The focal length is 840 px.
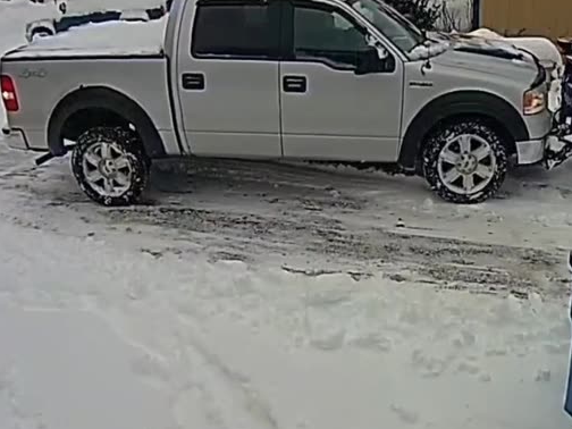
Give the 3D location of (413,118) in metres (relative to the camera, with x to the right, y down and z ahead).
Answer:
(0.73, -0.55, 4.80)

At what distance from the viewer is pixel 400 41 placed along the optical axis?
4.89 metres

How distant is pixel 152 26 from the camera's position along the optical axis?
533 cm

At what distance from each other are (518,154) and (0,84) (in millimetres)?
3013

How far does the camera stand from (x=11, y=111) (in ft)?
17.2

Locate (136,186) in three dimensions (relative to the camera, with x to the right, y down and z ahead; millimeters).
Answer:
(-837, -155, 5114)

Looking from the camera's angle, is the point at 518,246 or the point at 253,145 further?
the point at 253,145

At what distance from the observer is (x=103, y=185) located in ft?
16.8

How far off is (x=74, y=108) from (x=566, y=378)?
3.37 m

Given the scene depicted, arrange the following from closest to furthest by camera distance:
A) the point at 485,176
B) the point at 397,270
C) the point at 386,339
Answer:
the point at 386,339 → the point at 397,270 → the point at 485,176

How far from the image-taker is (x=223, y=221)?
15.4ft

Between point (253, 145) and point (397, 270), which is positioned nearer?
point (397, 270)

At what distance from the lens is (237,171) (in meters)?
5.37

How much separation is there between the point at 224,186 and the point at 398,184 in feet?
3.44

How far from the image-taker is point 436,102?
477 cm

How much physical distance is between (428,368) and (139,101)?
2722 millimetres

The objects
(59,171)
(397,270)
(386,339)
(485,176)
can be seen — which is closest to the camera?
(386,339)

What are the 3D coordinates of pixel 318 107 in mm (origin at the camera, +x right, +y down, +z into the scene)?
(196, -610, 4886)

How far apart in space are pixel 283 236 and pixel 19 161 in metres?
2.15

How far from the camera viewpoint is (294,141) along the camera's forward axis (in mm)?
4960

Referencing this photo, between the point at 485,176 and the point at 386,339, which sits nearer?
the point at 386,339

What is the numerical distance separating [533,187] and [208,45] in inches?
80.6

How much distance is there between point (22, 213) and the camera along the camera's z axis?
16.1ft
